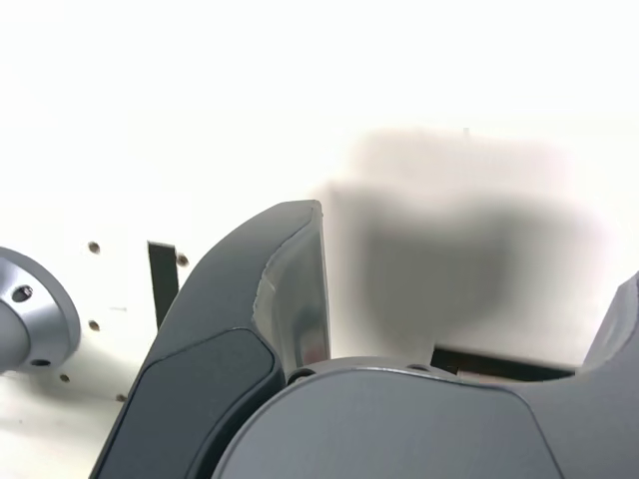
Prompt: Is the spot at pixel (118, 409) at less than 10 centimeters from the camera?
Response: no

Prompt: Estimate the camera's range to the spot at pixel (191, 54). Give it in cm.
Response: 20 centimeters

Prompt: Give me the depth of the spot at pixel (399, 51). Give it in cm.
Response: 19 centimeters

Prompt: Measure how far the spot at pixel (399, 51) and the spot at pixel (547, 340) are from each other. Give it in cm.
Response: 18 centimeters

